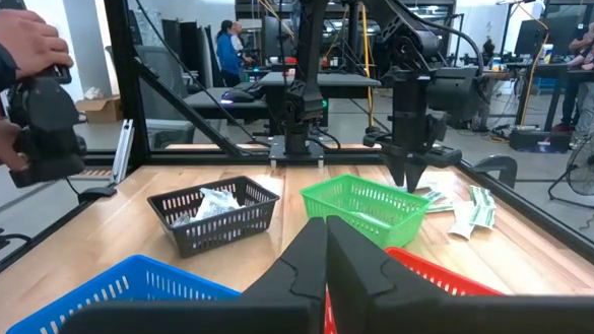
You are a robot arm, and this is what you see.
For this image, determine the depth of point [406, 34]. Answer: Seen from the camera, point [406, 34] lies at a depth of 51.7 cm.
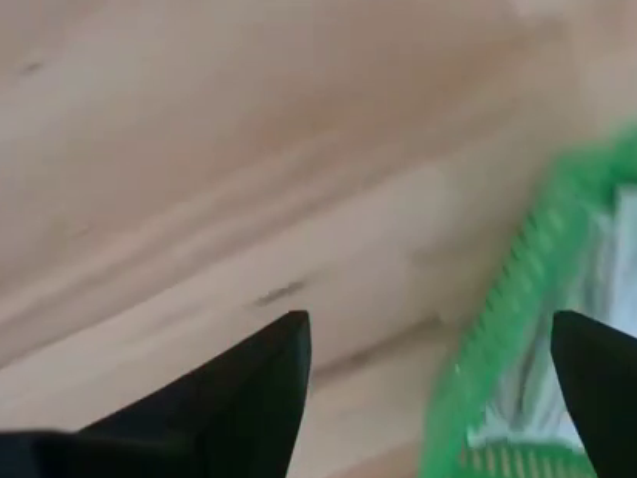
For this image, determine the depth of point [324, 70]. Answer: Seen from the camera, point [324, 70] lies at a depth of 16.4 cm.
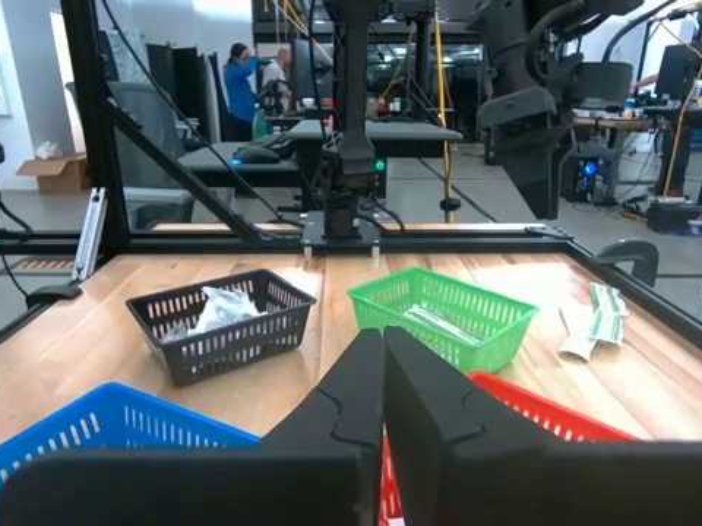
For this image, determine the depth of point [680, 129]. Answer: Seen from the camera, point [680, 129] lies at a depth of 343.3 cm.
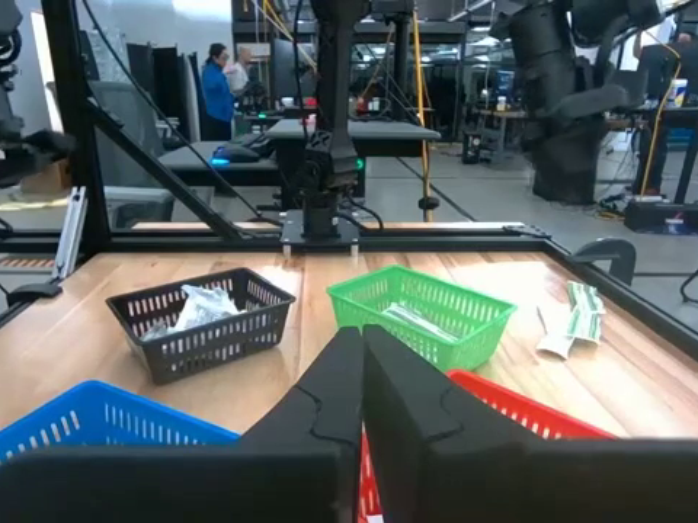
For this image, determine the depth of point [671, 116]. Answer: Seen from the camera, point [671, 116] lies at a depth of 350.1 cm.
